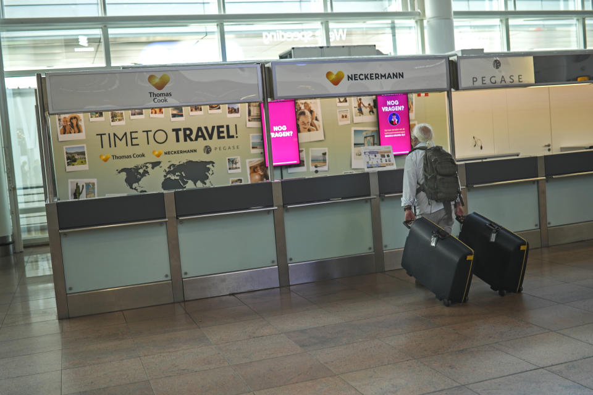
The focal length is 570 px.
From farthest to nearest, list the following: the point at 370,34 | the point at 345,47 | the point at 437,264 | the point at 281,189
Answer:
the point at 370,34, the point at 345,47, the point at 281,189, the point at 437,264

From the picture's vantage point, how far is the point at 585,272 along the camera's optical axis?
5660 millimetres

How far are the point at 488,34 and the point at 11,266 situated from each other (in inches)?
410

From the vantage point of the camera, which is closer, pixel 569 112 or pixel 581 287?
pixel 581 287

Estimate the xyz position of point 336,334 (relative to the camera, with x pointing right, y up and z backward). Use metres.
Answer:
(0.31, -1.04, -4.33)

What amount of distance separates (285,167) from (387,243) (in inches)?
65.0

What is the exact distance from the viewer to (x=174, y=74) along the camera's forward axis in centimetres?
555

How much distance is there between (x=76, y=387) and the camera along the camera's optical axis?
3646mm

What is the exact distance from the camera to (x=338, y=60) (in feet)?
19.8

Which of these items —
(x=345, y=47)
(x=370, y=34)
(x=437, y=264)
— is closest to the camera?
(x=437, y=264)

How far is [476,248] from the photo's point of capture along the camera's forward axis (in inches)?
206

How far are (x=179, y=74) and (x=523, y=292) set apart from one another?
3.80 meters

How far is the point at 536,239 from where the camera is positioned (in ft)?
23.2

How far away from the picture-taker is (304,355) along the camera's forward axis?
3930 mm

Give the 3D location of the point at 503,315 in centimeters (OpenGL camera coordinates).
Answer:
(162, -92, -449)

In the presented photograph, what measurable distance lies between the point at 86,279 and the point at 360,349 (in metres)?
2.89

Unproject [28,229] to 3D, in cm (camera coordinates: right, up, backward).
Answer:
(-514, -62, -1098)

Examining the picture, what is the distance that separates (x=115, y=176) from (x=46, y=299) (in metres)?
1.58

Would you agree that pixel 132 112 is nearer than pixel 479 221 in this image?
No

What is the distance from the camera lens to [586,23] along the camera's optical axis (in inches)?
523

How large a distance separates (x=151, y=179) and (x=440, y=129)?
3.69 m

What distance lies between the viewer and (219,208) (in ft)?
19.0
